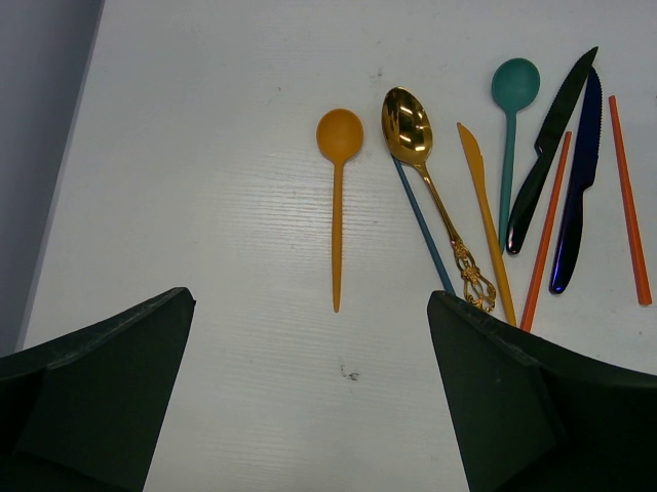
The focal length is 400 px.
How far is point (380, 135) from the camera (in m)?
0.363
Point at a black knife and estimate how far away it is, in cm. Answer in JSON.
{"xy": [550, 133], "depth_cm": 35.0}
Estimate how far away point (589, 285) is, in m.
0.327
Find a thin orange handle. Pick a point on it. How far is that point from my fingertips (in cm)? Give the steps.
Where the fingertips would meet: pixel (309, 298), depth ≈ 14.9 cm
Thin orange handle: pixel (644, 296), depth ≈ 32.0 cm
Forward = object depth - fingertip depth = 32.0 - 14.9 = 17.1 cm
Right of the fingertips ≈ 26.3 cm
Down from the fingertips ≈ 1.9 cm
Straight-line distance = √(forward² + right² + down²) = √(17.1² + 26.3² + 1.9²) = 31.4 cm
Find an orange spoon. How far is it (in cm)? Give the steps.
Position in the image: (341, 127)
Edges: (339, 109), (339, 308)
Span in pixels = 308 - 109 = 199 px
True span ≈ 17.3 cm
Distance = focal length × true span / span in pixels = 400 × 17.3 / 199 = 34.8 cm
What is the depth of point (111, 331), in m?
0.099
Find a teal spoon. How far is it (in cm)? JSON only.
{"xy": [516, 79], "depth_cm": 35.0}
